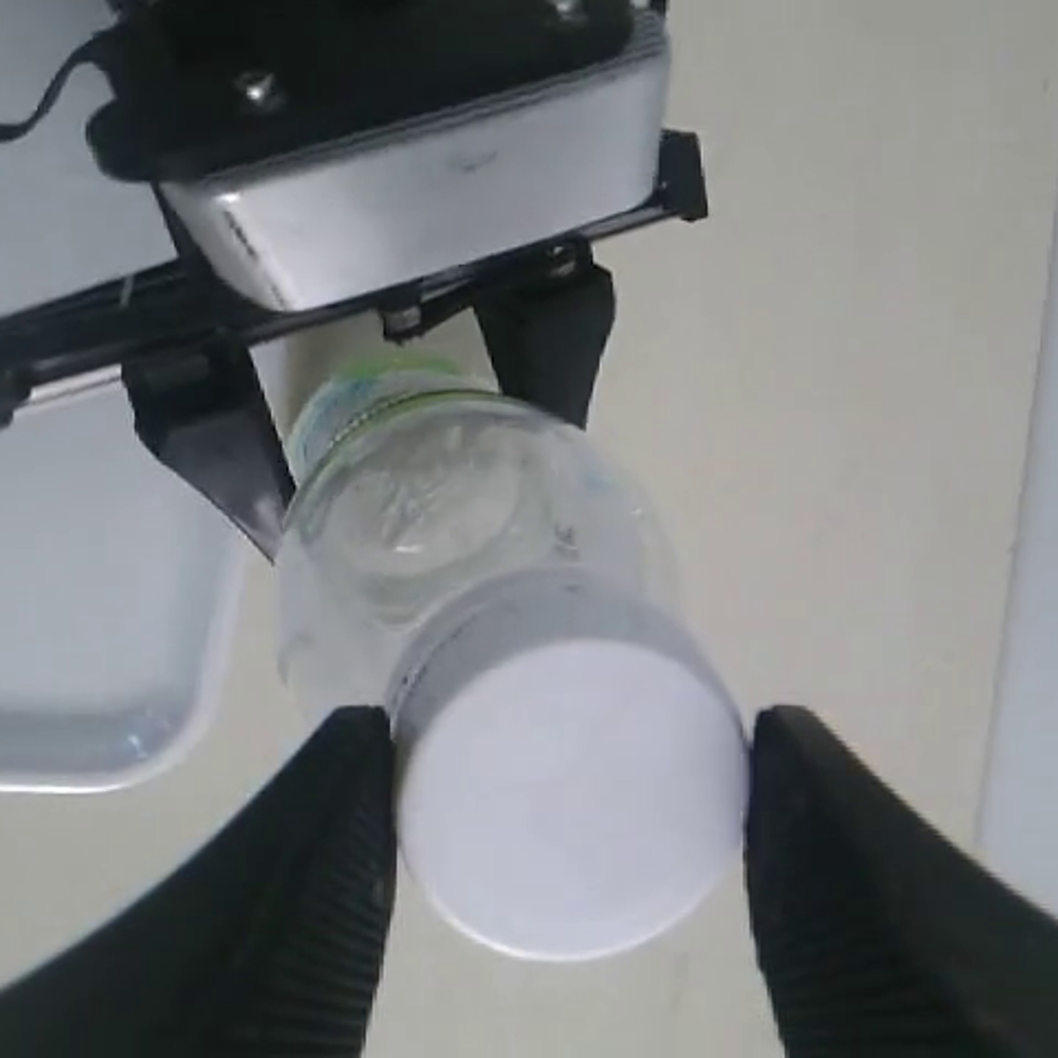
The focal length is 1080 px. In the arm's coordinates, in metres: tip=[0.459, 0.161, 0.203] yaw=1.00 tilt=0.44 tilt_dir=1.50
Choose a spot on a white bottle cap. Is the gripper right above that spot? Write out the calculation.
White bottle cap: at (565, 805)
Spot straight below the gripper: (269, 487)
Gap right in the image ~ -0.010 m, after correcting for the viewing angle (in raw pixels, the point is right of the landing spot)
Gap up in the image ~ 0.009 m, after correcting for the viewing angle (in raw pixels, the point is below the landing spot)
Image right, in the arm's axes = (cos(yaw), sin(yaw)) = (cos(1.00), sin(1.00)) = (0.540, 0.841)
Image up, in the arm's axes = (-sin(yaw), cos(yaw)) = (-0.841, 0.540)
Move = gap right * image right + gap up * image up = -0.010 * (0.540, 0.841) + 0.009 * (-0.841, 0.540) = (-0.013, -0.004) m
Goal = tip + move = (0.459, 0.161) + (-0.013, -0.004) = (0.446, 0.157) m
Length of the move = sqrt((-0.013)**2 + (-0.004)**2) = 0.014 m
Lined up (within 0.02 m)? 0.014 < 0.02, so yes
